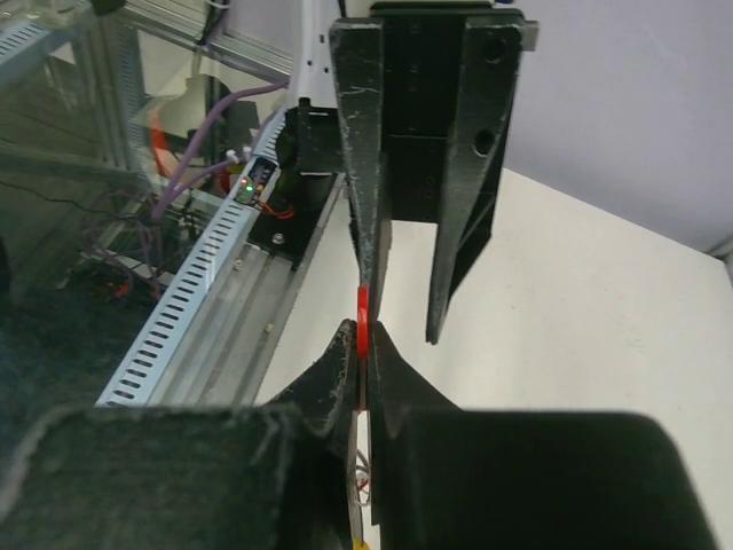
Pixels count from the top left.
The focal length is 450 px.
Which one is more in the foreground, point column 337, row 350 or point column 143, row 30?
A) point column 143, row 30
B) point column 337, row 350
B

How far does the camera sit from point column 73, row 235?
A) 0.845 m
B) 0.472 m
B

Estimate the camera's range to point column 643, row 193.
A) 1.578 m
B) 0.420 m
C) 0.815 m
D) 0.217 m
C

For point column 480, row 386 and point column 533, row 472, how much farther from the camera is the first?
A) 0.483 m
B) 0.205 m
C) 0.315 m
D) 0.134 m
A

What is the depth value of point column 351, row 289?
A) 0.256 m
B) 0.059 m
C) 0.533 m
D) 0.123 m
C

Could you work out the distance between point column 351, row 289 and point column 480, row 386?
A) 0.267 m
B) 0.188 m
B

